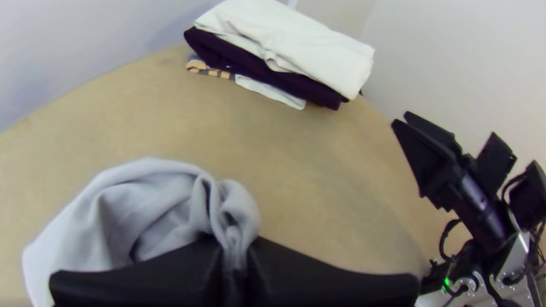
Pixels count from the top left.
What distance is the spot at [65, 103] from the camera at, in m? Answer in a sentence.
Relative to the camera, the spot at [65, 103] sits at a depth of 0.336m.
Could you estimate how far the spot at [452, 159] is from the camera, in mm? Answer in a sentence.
In this image, the depth of the spot at [452, 159] is roughly 208mm.
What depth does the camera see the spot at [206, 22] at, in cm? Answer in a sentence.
Measured from the camera, the spot at [206, 22] is 40.2cm away.
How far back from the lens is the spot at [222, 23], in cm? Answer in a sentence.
Relative to the camera, the spot at [222, 23] sits at a depth of 40.4cm.
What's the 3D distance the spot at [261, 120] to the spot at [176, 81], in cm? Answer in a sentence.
As the crow flies, the spot at [261, 120] to the spot at [176, 81] is 17.1cm.
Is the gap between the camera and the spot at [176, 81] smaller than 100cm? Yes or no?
Yes
